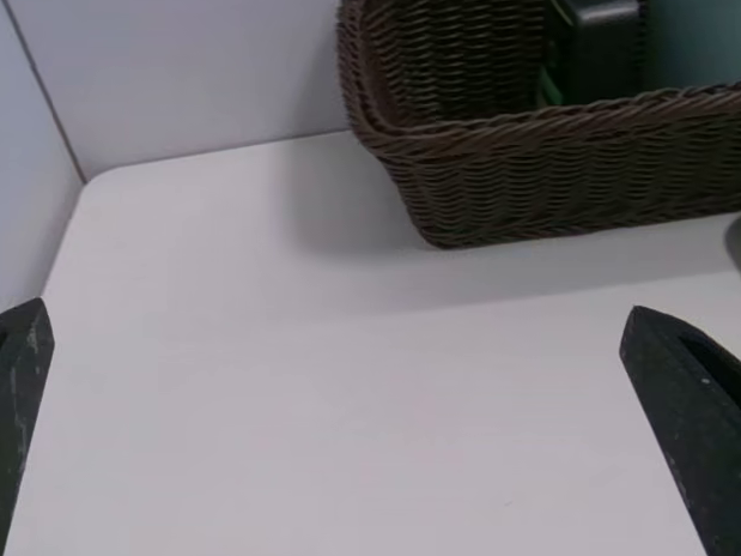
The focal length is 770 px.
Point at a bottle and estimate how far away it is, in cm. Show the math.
Pixel: (588, 72)
Endpoints: (545, 8), (638, 10)
Size in pixels = sqrt((638 - 545)^2 + (10 - 8)^2) = 93 px
Physical size: about 5.0 cm
Depth = focal length * physical size / size in pixels = 770 * 5.0 / 93 = 41.4 cm
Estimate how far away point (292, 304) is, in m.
0.467
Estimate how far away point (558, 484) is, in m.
0.344
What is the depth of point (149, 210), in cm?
57.8
